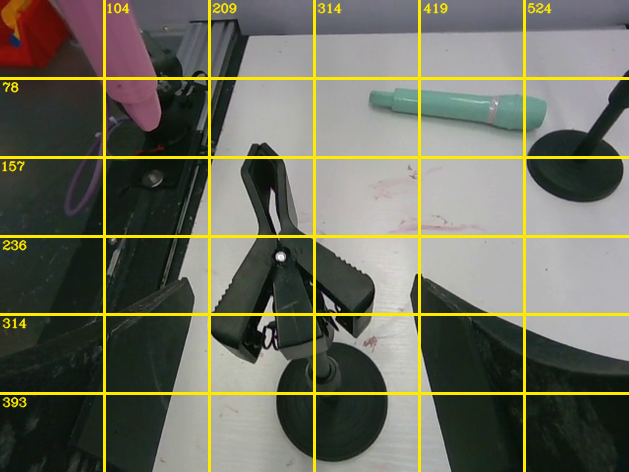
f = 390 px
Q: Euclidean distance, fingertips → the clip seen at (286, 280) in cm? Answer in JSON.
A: {"answer_cm": 2.7}
